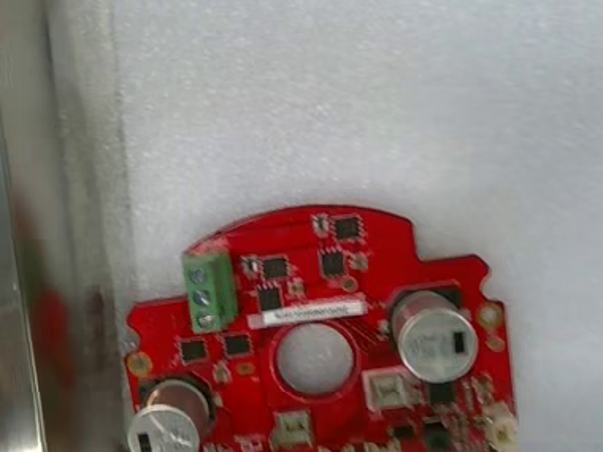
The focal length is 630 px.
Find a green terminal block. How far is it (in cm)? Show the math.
Pixel: (211, 291)
Opposite edges: (206, 253), (216, 330)
Span in pixels = √((216 - 206)² + (330 - 253)²) = 78 px
True span ≈ 1.8 cm
Distance = focal length × true span / span in pixels = 630 × 1.8 / 78 = 14.5 cm
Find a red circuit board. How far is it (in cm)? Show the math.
Pixel: (378, 259)
Opposite edges: (136, 407), (508, 364)
Span in pixels = √((508 - 136)² + (407 - 364)²) = 374 px
True span ≈ 9.0 cm
Distance = focal length × true span / span in pixels = 630 × 9.0 / 374 = 15.2 cm
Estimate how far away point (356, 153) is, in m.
0.14
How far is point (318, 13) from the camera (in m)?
0.14
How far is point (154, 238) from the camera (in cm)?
14.9
